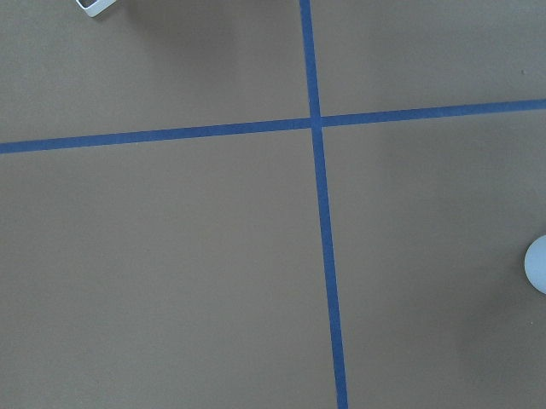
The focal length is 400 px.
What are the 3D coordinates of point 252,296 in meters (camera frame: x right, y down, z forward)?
(-0.020, 0.084, 0.370)

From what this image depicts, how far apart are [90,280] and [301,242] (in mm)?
199

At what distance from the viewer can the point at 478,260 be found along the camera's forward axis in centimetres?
37.5

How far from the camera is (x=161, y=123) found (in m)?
0.374

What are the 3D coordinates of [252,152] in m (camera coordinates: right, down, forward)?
(-0.019, -0.052, 0.374)

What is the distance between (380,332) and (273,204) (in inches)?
6.19

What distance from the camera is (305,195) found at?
1.227 feet

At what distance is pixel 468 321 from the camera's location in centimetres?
37.3

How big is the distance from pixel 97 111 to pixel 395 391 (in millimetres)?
383

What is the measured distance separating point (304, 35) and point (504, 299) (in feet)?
1.033

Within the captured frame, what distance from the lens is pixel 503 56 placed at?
381 millimetres

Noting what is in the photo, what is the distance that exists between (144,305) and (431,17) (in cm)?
38.6

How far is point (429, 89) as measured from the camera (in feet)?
1.243

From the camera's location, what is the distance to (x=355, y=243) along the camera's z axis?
37.3 centimetres

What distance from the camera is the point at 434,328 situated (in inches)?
14.66

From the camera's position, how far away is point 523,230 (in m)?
0.376

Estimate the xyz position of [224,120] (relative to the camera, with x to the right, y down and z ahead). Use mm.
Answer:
(-46, -82, 375)

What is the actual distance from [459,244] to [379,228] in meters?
0.077
